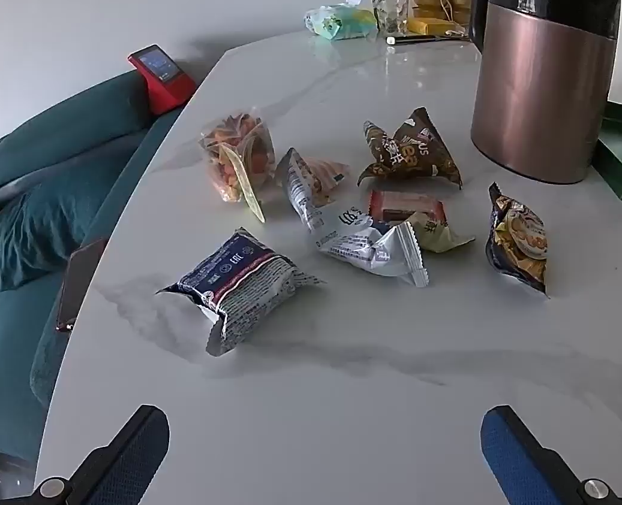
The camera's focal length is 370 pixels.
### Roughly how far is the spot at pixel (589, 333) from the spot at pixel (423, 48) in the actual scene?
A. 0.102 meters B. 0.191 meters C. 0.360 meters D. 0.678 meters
D. 0.678 meters

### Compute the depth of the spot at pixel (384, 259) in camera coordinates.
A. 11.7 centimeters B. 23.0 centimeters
B. 23.0 centimeters

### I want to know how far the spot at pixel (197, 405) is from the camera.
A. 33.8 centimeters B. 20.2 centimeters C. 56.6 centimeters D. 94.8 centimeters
B. 20.2 centimeters

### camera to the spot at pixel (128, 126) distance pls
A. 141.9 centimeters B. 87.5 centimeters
B. 87.5 centimeters

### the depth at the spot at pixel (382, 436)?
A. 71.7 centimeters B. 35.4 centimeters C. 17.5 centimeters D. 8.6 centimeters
C. 17.5 centimeters

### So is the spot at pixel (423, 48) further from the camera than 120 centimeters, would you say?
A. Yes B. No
B. No

